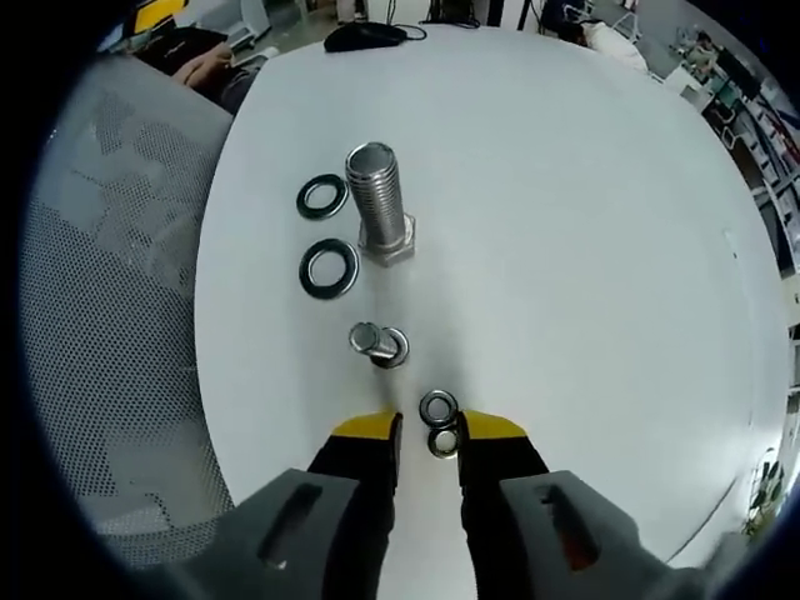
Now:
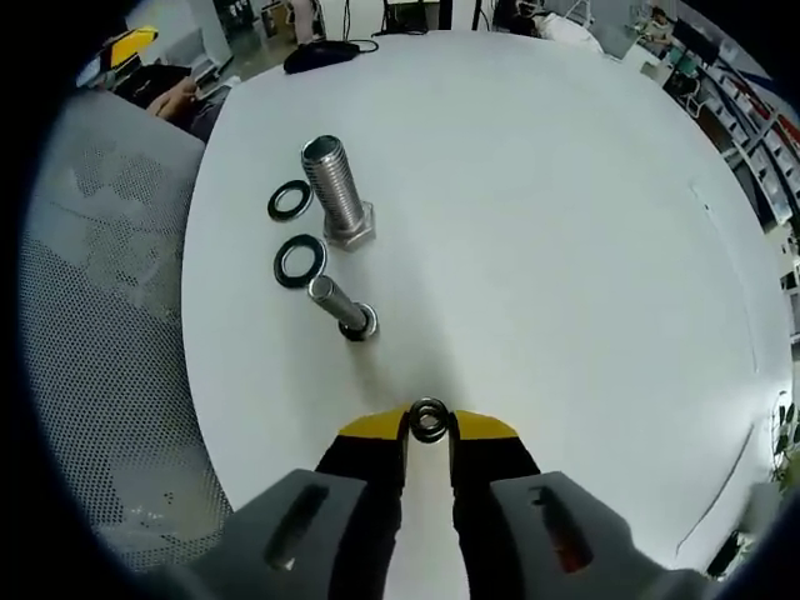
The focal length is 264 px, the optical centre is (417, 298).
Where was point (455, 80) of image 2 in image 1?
[507, 85]
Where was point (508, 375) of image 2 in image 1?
[526, 413]
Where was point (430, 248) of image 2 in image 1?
[469, 273]
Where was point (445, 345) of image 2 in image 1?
[471, 378]
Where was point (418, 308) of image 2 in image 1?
[449, 337]
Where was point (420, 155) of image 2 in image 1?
[467, 166]
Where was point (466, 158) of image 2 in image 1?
[515, 176]
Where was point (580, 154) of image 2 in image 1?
[626, 186]
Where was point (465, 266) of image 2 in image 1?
[502, 299]
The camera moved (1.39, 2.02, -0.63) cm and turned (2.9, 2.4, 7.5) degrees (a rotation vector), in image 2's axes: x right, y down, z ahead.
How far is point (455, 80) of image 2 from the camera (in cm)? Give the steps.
Match in image 1: (507, 85)
Lens distortion: too large to triangulate
Depth: about 21.8 cm
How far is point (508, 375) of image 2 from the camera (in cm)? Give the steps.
Match in image 1: (526, 413)
Lens distortion: too large to triangulate
Depth: about 13.3 cm
